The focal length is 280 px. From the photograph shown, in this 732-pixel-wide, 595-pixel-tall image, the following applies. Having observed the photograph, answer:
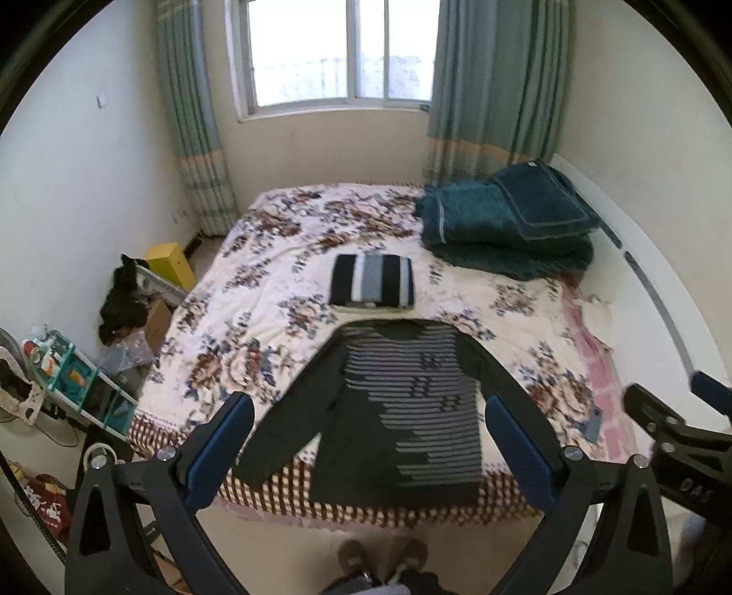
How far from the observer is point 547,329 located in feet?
2.526

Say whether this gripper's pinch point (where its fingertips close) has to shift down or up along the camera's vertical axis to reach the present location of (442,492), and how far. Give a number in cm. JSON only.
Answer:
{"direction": "down", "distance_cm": 34.7}

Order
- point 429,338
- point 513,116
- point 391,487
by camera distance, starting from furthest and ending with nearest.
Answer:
point 513,116
point 429,338
point 391,487

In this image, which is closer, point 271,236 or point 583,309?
point 583,309

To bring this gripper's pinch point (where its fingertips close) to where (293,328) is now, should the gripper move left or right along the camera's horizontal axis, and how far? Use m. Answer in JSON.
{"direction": "left", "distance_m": 0.205}

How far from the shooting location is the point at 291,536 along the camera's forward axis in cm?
68.7

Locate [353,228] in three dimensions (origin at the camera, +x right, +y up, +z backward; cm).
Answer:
(-4.7, 33.4, -111.3)

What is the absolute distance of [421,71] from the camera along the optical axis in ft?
3.623

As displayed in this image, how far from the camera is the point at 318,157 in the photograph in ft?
4.812

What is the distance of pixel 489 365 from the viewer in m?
0.683

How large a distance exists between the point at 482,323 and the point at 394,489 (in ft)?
1.747

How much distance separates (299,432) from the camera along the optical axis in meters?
0.571

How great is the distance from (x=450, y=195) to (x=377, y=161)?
691mm

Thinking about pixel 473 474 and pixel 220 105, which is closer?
pixel 473 474

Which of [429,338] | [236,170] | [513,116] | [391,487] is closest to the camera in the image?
[391,487]

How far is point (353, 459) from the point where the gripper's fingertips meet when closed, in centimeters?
49.7

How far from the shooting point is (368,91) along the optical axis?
4.042ft

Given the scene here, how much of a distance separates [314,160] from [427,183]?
678 millimetres

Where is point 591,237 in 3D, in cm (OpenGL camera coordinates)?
(93.2, 29.8, -85.0)

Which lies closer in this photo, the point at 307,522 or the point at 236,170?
the point at 307,522

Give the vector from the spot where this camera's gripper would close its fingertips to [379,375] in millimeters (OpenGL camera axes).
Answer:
(36, -127, -548)

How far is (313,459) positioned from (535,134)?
1.687 metres

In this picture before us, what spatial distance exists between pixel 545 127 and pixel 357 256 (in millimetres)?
1274

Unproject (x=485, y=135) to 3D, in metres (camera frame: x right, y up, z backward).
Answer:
(0.636, 0.924, -1.175)

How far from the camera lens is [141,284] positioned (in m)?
1.035

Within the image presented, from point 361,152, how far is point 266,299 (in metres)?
1.077

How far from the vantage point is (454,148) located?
1.253 m
